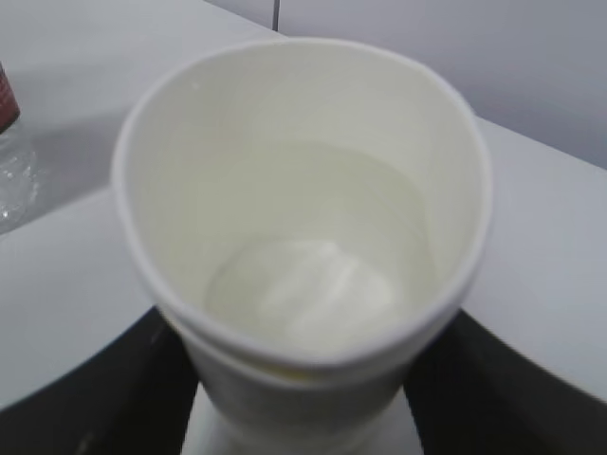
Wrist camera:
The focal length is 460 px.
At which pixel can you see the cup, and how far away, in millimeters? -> (303, 190), 134 millimetres
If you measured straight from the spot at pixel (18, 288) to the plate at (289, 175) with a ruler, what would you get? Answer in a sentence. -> I can't answer that: there isn't a plate in the photo.
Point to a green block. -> The camera can't see the green block from here.
